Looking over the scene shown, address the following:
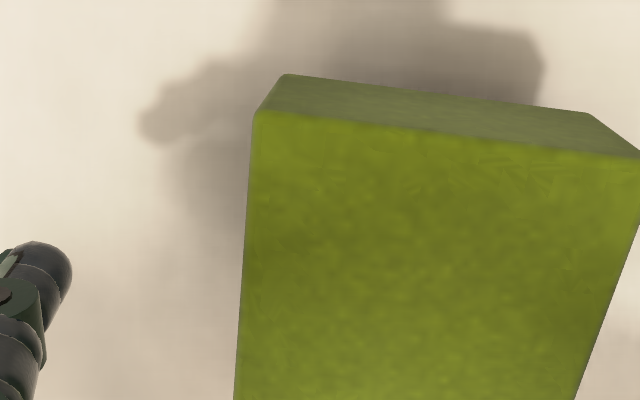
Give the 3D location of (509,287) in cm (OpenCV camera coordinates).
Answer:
(2.6, 1.2, 8.0)

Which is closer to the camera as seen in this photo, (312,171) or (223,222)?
(312,171)

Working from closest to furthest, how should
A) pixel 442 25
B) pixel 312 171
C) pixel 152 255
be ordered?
pixel 312 171
pixel 442 25
pixel 152 255

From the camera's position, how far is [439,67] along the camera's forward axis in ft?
0.370

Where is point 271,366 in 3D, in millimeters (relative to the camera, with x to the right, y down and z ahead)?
(-7, 25, 89)

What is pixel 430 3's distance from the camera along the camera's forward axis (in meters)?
0.108

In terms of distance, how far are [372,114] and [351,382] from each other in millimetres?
41

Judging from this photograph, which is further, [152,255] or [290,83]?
[152,255]

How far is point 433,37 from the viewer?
0.363 ft

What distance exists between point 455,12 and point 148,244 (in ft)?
0.270

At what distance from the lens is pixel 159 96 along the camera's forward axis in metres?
0.119

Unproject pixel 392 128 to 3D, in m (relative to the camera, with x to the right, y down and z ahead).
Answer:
(0.009, -0.009, 0.074)

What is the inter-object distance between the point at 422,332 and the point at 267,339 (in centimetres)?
2.3

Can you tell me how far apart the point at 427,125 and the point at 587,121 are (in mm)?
30

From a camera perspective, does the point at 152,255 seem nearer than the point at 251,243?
No

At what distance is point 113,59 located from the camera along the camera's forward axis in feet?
0.384

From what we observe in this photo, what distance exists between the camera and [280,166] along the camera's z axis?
0.250ft

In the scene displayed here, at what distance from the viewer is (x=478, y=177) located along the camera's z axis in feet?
0.245

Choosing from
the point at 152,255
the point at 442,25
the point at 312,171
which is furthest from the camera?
the point at 152,255

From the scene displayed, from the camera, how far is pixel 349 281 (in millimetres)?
82

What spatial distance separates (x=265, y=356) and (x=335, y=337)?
0.037 ft

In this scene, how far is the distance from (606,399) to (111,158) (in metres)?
0.126

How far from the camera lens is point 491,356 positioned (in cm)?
8.5
